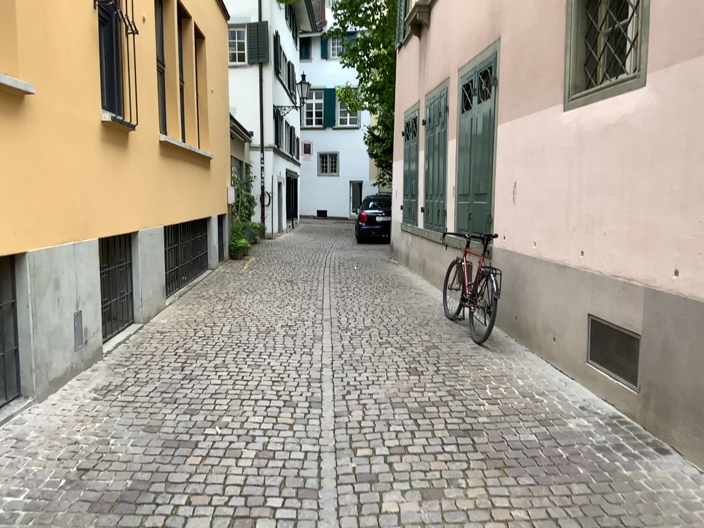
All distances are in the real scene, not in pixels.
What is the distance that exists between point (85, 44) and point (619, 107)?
4.02 meters

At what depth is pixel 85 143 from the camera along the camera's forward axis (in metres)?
4.69

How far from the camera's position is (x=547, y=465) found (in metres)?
3.18

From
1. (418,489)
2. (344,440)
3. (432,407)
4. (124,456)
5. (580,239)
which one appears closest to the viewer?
(418,489)

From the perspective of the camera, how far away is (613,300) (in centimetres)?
398

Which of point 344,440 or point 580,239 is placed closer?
point 344,440

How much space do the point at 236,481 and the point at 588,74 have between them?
3806 mm

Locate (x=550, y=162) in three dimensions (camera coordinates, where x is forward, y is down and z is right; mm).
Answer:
(4918, -857, 1713)

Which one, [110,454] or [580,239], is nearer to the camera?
[110,454]

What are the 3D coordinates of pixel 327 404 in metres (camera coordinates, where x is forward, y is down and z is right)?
(4.16, 1.00, -0.13)

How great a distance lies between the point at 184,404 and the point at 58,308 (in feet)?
3.89

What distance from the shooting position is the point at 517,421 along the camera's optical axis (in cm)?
379

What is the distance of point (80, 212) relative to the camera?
460cm

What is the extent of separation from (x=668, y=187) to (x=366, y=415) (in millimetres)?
2340

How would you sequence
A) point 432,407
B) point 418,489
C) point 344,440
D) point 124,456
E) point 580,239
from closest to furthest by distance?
point 418,489 < point 124,456 < point 344,440 < point 432,407 < point 580,239

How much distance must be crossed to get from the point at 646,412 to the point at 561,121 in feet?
7.75

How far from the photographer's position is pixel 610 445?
339 cm

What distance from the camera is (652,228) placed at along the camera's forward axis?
3.53 m

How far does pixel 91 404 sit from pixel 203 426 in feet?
2.84

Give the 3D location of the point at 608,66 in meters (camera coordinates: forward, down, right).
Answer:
(4.26, -1.44, 1.90)

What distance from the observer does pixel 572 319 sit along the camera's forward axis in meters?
4.53

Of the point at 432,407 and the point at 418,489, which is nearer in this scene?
the point at 418,489

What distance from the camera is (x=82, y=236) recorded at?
4.66m
